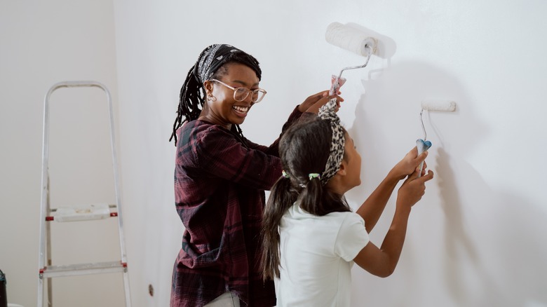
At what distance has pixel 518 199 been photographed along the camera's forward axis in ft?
3.66

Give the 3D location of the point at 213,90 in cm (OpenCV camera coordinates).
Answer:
(-16, -17, 148)

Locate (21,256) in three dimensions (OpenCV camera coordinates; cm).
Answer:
(-127, 52, 285)

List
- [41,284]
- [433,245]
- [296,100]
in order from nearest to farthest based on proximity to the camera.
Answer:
[433,245] → [296,100] → [41,284]

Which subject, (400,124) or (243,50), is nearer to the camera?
(400,124)

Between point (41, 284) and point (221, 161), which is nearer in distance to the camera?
point (221, 161)

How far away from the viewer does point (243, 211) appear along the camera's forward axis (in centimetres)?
151

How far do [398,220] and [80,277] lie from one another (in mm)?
2253

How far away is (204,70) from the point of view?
59.5 inches

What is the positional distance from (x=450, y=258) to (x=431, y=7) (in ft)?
1.84

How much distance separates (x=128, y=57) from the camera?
2.80 metres

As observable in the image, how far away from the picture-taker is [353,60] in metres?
1.45

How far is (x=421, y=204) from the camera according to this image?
1.33 meters

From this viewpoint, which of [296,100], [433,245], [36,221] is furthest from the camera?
[36,221]

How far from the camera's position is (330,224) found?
3.73 feet

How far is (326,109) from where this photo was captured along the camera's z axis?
47.7 inches

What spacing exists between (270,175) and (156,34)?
4.30ft

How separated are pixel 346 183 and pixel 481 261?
0.33m

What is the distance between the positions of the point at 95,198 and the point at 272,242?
1964 mm

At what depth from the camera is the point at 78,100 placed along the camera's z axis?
291 cm

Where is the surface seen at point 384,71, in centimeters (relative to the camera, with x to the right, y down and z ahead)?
(27, -20, 138)

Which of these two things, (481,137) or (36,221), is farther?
(36,221)

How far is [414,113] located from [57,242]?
2.25m
